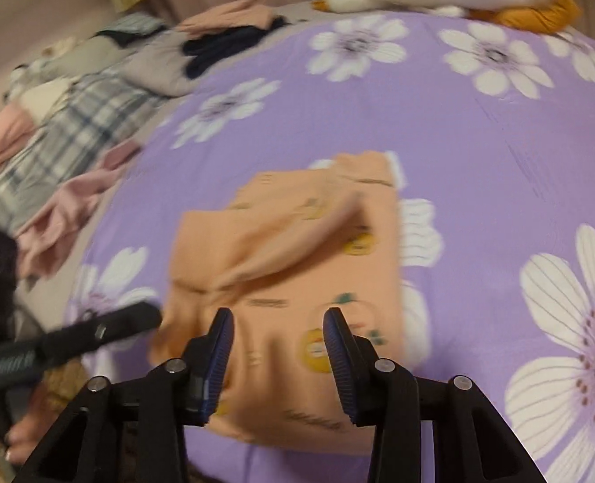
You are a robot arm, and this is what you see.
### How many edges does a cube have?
Twelve edges

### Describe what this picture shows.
A gripper's dark fingers reach toward a partly folded peach garment on a purple flowered sheet, with more clothes and fabric piled in the background.

### i need the depth for the garment at (292, 261)
Tell me briefly.
Roughly 16.9 cm from the viewpoint.

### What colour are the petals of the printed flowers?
The petals of the printed flowers are white.

### In this picture, how far from the camera is the spot at pixel (362, 322)? Tell me briefly.
Depth: 14.8 cm.

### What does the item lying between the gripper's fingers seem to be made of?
It seems to be made of soft fabric.

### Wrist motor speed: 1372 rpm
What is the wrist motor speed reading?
The wrist motor speed is 1372 rpm.

